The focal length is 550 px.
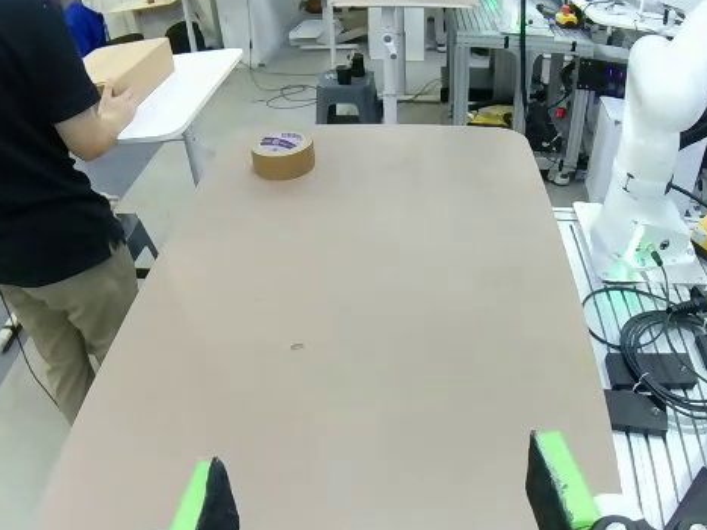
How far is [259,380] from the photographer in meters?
0.603

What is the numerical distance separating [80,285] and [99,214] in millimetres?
141

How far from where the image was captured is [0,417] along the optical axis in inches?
62.05

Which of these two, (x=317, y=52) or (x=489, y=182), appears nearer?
(x=489, y=182)

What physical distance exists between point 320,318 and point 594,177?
6.681 feet

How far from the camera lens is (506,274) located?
0.722m

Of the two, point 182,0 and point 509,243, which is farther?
point 182,0

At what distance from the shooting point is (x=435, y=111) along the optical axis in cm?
325.0

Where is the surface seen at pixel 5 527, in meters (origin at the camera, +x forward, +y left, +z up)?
(1.262, 1.033, -0.773)

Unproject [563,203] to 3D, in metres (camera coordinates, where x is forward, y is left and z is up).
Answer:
(2.441, -0.988, 0.294)

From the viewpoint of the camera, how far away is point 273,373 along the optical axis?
61.0cm

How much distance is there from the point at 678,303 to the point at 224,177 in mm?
844

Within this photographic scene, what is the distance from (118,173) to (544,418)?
2.883 metres

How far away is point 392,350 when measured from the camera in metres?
0.630

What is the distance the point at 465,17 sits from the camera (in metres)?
2.352

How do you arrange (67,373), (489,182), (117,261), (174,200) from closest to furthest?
(489,182), (117,261), (67,373), (174,200)

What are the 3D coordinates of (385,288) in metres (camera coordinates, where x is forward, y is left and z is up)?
(0.712, -0.041, -0.030)

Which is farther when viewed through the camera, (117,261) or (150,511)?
(117,261)

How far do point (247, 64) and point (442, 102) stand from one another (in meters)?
1.531

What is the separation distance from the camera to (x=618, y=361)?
0.769 metres

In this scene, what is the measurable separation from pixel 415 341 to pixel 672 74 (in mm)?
540

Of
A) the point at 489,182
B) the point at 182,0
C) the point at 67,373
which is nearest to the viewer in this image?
the point at 489,182

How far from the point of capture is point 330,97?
2.663 meters
